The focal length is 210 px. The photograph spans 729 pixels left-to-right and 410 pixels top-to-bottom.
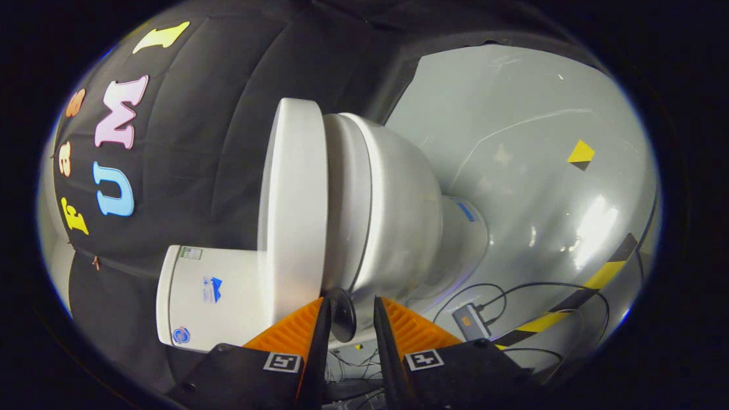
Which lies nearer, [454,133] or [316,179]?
[316,179]

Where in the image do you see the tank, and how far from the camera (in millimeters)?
(209,296), 322 millimeters

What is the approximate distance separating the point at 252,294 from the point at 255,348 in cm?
39.1

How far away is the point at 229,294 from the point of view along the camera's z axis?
1.149 feet

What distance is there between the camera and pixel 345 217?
13.5 centimetres

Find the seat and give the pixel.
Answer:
(349, 199)

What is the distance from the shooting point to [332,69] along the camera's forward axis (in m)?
0.640

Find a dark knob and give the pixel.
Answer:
(342, 313)

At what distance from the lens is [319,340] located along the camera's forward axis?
8.2 centimetres

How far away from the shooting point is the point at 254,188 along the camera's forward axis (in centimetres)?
81.9

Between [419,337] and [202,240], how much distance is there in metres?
1.134

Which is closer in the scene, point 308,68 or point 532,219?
point 532,219

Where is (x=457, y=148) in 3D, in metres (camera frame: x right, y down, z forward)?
(0.244, -0.169, 0.505)

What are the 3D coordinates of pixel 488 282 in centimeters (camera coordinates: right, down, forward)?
(25.1, 17.2, 34.7)

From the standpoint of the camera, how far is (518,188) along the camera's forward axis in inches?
13.48

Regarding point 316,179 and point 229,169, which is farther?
point 229,169

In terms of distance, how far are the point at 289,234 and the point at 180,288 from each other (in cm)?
44.5

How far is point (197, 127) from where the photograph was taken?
21.22 inches

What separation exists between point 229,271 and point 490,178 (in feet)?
2.097

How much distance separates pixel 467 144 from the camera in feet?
1.559
